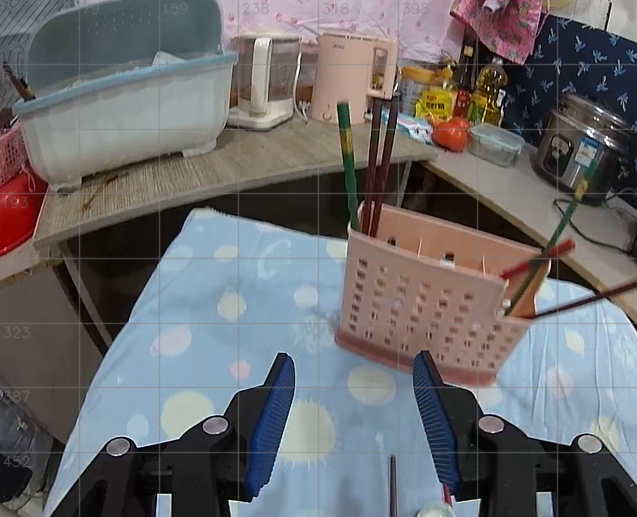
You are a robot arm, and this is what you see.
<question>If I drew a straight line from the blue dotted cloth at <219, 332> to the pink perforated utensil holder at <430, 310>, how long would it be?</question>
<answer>The distance of the blue dotted cloth at <219, 332> from the pink perforated utensil holder at <430, 310> is about 219 mm.</answer>
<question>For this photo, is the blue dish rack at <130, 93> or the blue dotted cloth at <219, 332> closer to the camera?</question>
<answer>The blue dish rack at <130, 93> and the blue dotted cloth at <219, 332> differ in depth, and the closer of them is the blue dotted cloth.</answer>
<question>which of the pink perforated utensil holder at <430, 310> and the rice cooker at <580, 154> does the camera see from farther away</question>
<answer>Between the pink perforated utensil holder at <430, 310> and the rice cooker at <580, 154>, the one lying at greater depth is the rice cooker.</answer>
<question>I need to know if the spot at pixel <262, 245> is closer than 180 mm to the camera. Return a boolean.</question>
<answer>false</answer>
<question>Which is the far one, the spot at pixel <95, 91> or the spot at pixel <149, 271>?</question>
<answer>Looking at the spot at pixel <95, 91> and the spot at pixel <149, 271>, the one further back is the spot at pixel <149, 271>.</answer>
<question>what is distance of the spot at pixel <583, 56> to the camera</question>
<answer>Measured from the camera, the spot at pixel <583, 56> is 698 mm away.</answer>
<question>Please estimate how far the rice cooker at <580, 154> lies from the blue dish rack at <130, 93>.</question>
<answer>As the crow flies, the rice cooker at <580, 154> to the blue dish rack at <130, 93> is 960 mm.</answer>
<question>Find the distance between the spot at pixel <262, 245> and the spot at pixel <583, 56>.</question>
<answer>distance from the spot at pixel <262, 245> to the spot at pixel <583, 56> is roughly 1135 mm</answer>
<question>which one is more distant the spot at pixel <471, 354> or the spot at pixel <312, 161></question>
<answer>From the camera's viewpoint, the farther of the spot at pixel <471, 354> and the spot at pixel <312, 161> is the spot at pixel <312, 161>.</answer>
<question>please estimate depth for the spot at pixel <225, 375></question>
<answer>Seen from the camera, the spot at pixel <225, 375> lies at a depth of 316 mm.</answer>
